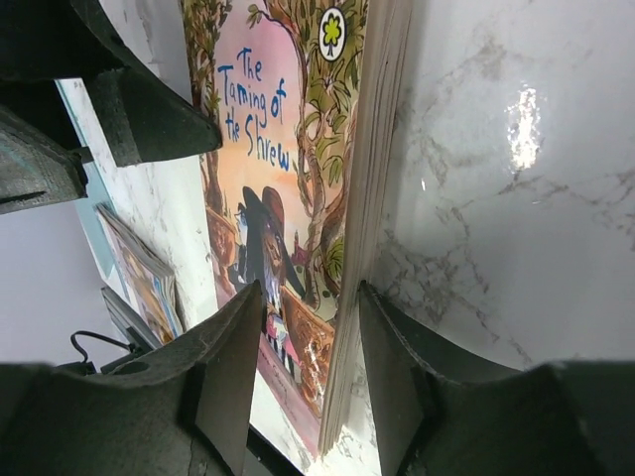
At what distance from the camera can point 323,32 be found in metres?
0.111

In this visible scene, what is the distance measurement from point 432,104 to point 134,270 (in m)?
0.389

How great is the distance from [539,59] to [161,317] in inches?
16.06

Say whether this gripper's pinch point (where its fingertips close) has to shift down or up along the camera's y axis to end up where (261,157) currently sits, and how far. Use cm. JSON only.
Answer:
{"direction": "up", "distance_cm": 5.5}

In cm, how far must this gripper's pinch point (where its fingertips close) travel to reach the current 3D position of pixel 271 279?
3.7

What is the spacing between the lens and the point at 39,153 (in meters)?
0.120

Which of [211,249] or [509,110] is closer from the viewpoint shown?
[509,110]

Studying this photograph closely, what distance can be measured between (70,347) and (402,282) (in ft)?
2.902

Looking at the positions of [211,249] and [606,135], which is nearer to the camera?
[606,135]

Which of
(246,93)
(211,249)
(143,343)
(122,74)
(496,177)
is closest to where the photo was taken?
(496,177)

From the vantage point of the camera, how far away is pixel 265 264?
18.3 centimetres

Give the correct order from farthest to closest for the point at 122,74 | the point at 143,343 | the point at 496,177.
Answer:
the point at 143,343 → the point at 122,74 → the point at 496,177

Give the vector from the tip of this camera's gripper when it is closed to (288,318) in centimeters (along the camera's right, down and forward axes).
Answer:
(-1.0, 1.5, 2.4)

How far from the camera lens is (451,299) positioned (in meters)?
0.121

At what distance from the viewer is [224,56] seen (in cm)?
16.5

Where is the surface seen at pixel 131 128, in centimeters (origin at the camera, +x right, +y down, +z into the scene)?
(-9.8, -5.9, 20.5)

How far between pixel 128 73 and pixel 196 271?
0.501ft

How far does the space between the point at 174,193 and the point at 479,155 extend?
0.771ft

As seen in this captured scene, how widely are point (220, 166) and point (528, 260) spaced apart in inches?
5.96

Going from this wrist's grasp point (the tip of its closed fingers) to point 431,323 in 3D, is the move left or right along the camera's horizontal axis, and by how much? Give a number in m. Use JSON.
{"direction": "right", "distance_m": 0.041}

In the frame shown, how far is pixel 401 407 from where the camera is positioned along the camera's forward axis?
8.0cm

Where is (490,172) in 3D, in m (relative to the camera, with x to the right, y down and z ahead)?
(0.045, -0.017, 0.099)

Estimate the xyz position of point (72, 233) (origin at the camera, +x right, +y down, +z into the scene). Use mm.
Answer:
(-484, -11, 767)

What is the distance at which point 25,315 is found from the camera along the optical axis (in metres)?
0.740

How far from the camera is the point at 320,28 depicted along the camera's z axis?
11.2 centimetres

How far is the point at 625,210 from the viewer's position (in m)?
0.080

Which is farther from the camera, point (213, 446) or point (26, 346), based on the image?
point (26, 346)
